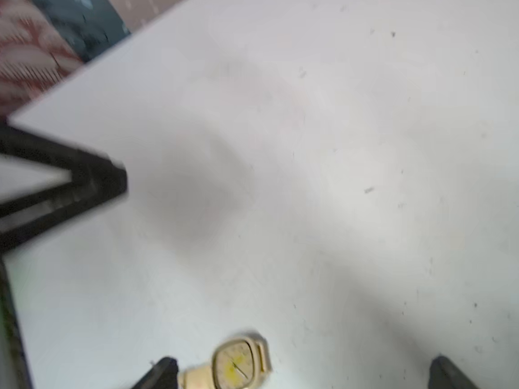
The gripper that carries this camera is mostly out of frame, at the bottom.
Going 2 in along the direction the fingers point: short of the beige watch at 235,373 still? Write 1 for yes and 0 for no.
1

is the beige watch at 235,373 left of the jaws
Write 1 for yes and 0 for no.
1

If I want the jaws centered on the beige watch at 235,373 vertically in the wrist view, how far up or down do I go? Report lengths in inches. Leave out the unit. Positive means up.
-4

